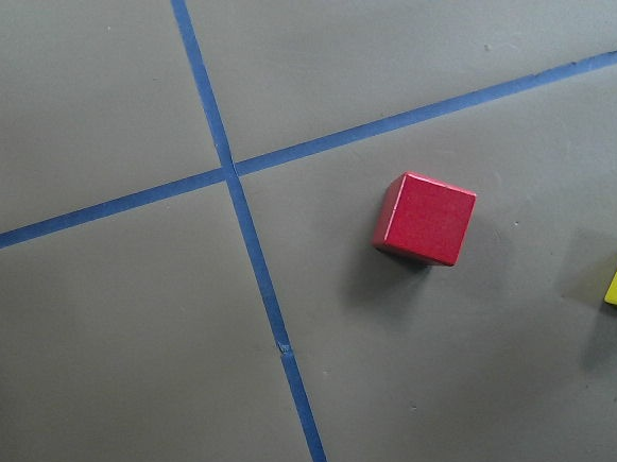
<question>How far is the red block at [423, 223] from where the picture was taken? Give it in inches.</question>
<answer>The depth is 12.2 in.</answer>
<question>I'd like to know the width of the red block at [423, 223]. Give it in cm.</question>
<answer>The red block at [423, 223]: about 5.6 cm.</answer>
